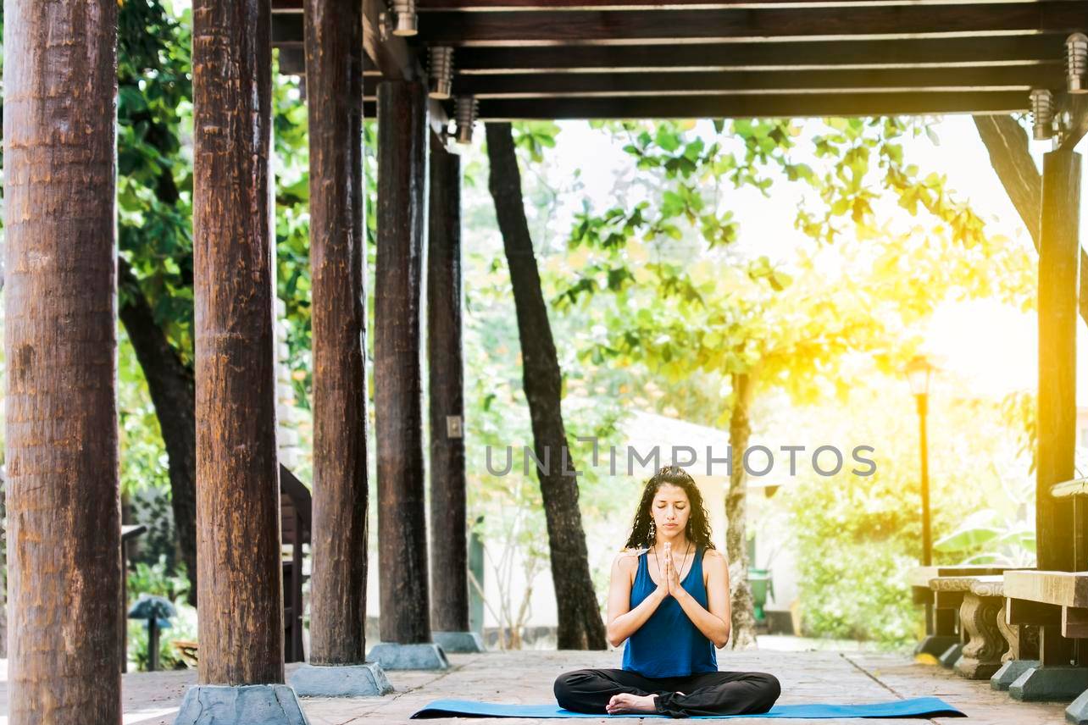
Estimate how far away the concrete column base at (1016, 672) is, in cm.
771.9
